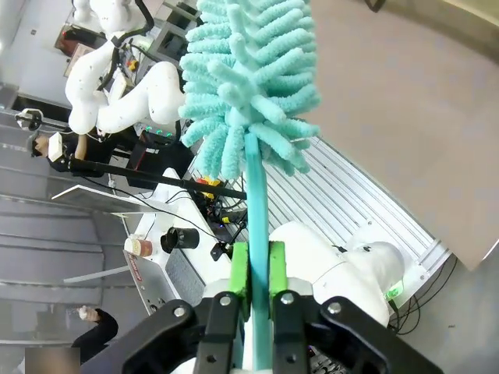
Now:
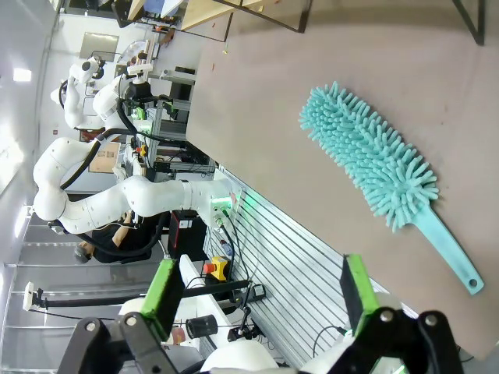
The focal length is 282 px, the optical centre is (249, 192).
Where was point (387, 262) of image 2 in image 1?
[410, 186]
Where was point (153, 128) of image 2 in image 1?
[151, 47]
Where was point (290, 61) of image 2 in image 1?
[357, 27]
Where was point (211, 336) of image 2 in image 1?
[186, 251]
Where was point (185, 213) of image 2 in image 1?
[155, 139]
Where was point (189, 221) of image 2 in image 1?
[156, 149]
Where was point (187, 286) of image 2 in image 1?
[170, 197]
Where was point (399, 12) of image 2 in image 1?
[456, 32]
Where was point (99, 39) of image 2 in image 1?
out of view
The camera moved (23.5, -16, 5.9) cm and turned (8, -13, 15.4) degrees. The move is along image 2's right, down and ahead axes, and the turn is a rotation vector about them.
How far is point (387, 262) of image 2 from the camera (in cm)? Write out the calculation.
Same point in image 1: (410, 186)
Lens distortion: too large to triangulate
Depth by eye: about 39.7 cm
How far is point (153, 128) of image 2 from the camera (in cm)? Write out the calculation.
Same point in image 1: (151, 47)
Lens distortion: too large to triangulate
Depth by eye: about 221.1 cm
